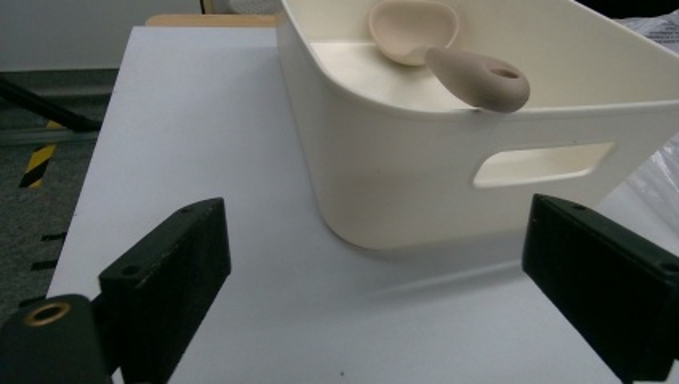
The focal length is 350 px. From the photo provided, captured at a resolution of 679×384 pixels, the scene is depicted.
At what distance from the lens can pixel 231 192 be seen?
21.4 centimetres

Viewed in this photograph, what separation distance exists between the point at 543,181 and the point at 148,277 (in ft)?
0.57

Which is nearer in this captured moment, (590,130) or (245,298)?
(590,130)

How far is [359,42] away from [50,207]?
0.98 m

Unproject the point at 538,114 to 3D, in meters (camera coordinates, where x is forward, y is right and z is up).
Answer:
(0.128, 0.074, 0.029)

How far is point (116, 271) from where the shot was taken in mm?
61

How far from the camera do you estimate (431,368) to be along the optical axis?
15.5cm

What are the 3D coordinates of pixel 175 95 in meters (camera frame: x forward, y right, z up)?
(0.276, -0.131, 0.078)

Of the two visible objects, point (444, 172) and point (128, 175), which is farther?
point (128, 175)

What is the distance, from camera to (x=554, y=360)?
0.16 meters

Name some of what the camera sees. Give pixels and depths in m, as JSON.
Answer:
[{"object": "beige spoon", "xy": [471, 76], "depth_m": 0.118}, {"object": "bin", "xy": [417, 144], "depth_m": 0.129}]

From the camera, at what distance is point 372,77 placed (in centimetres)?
32.3

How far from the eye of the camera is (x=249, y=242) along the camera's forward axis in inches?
7.51

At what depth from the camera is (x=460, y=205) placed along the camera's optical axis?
0.17m

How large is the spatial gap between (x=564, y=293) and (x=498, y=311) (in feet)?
0.33

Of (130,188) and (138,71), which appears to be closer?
(130,188)

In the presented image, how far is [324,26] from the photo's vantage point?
0.35 meters

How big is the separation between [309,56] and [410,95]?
0.18 meters
